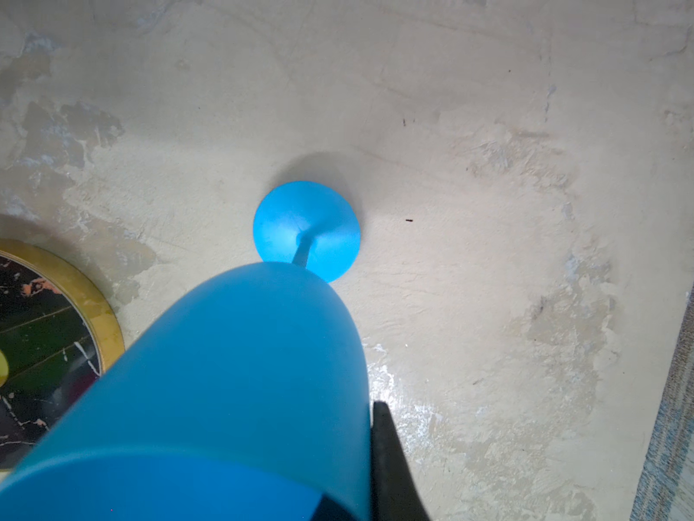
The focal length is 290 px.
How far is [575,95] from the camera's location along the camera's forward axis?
20.9cm

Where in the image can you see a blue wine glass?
[237,383]

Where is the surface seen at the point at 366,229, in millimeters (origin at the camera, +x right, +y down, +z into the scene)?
(16, -22, 225)

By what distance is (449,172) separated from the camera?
0.218 m

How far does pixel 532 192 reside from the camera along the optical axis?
221mm

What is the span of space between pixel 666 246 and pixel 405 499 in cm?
31.9

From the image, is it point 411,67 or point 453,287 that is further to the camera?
point 453,287

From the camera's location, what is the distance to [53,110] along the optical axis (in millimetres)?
209

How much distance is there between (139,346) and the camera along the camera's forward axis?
0.241 feet

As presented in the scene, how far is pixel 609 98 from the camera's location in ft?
0.689

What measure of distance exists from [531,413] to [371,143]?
0.264 metres

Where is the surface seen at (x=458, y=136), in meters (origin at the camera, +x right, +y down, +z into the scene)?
(0.084, -0.088, 0.214)

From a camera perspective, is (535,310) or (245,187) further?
(535,310)

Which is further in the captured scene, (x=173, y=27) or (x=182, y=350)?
(x=173, y=27)

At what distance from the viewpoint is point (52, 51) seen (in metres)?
0.202

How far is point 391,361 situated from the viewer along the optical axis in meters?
0.245

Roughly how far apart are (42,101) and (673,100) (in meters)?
0.458

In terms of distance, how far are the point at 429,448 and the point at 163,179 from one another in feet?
0.974
